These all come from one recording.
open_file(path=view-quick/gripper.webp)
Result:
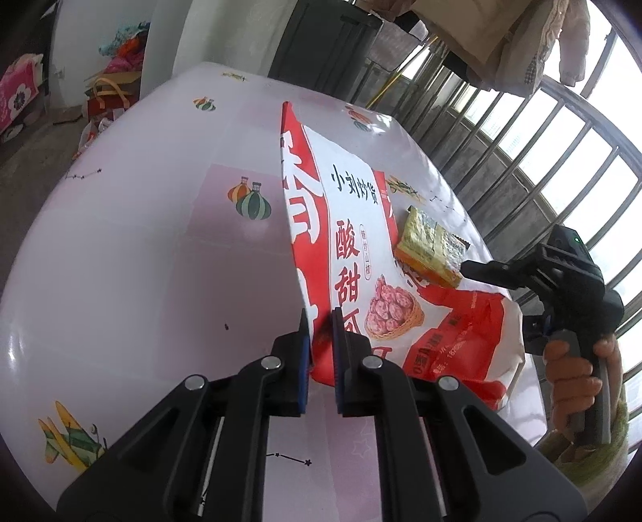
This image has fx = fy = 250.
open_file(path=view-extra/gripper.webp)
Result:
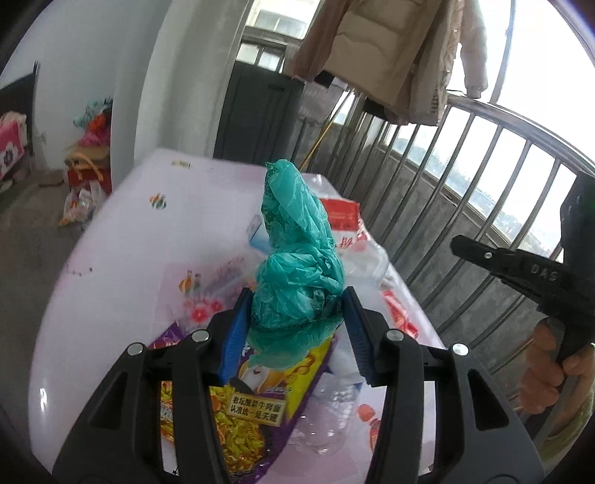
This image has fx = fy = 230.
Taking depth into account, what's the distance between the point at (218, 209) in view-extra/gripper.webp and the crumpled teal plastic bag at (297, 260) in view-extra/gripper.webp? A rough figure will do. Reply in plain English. roughly 357 millimeters
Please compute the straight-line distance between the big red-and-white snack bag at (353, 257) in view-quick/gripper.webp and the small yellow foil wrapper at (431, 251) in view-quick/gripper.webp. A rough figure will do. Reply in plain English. Around 105 millimeters, point to point.
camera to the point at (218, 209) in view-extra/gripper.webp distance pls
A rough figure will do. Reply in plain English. Depth: 423 millimeters.
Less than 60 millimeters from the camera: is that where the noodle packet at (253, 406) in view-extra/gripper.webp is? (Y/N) N.
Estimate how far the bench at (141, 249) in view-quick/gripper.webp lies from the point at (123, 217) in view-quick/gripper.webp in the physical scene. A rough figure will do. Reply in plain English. I get 37 millimeters.
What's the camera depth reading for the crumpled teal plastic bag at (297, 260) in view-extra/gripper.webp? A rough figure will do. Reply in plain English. 108 millimeters or so.
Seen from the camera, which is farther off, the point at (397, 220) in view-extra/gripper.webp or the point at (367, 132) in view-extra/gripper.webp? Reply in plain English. Farther: the point at (367, 132) in view-extra/gripper.webp
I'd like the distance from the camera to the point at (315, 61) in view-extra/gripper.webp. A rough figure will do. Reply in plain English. Its depth is about 719 millimeters.
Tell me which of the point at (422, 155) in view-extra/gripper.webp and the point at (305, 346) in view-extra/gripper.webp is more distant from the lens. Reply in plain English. Looks like the point at (422, 155) in view-extra/gripper.webp.
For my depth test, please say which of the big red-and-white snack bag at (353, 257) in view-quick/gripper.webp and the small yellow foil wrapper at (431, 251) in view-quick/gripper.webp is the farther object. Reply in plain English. The small yellow foil wrapper.
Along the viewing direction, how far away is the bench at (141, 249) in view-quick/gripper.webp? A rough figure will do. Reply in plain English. 136 millimeters from the camera.
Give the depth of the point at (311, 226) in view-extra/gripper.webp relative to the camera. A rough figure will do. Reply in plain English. Looks like 121 millimeters.
